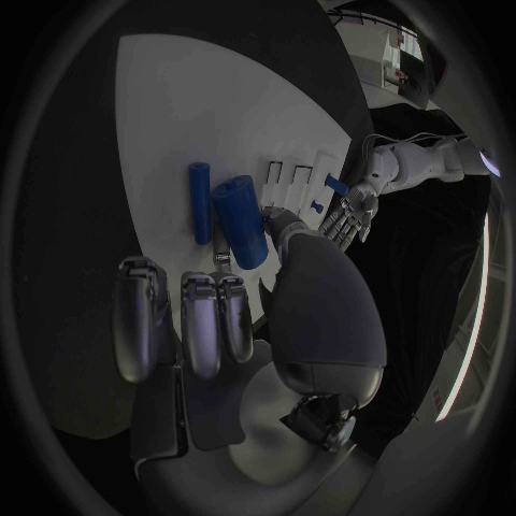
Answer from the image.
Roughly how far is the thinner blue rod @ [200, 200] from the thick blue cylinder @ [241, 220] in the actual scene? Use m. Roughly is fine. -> 0.03 m
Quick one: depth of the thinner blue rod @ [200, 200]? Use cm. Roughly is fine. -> 9 cm
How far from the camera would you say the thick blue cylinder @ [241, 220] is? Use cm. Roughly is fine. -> 11 cm
